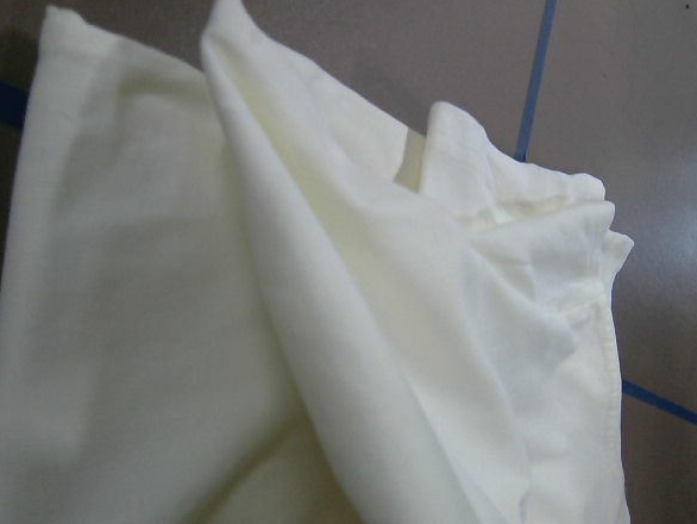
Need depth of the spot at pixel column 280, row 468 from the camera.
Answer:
Approx. 17.4 cm.
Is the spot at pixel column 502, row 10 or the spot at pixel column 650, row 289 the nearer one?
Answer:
The spot at pixel column 502, row 10.
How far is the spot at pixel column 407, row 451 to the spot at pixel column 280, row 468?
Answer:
Approx. 4.6 cm.
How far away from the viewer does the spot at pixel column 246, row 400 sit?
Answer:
Approx. 16.9 cm.
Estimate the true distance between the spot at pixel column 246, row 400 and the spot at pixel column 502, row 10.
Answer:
Approx. 23.0 cm.
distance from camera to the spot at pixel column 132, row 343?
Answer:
Approx. 15.3 cm.
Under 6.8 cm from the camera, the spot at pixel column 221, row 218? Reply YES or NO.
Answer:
NO.
